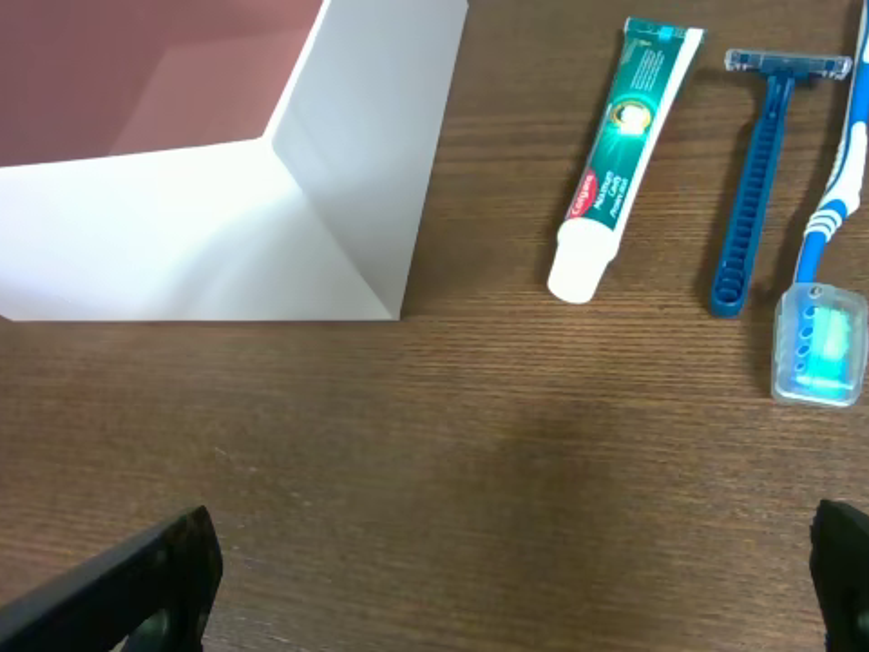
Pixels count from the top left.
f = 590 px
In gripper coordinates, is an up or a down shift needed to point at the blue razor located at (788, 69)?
up
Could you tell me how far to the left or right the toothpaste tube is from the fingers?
6.7 centimeters right
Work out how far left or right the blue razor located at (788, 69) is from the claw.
10.9 centimeters right
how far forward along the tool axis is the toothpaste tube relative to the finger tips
20.3 centimeters
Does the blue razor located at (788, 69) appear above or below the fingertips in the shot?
above
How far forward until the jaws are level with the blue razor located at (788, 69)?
17.3 centimeters
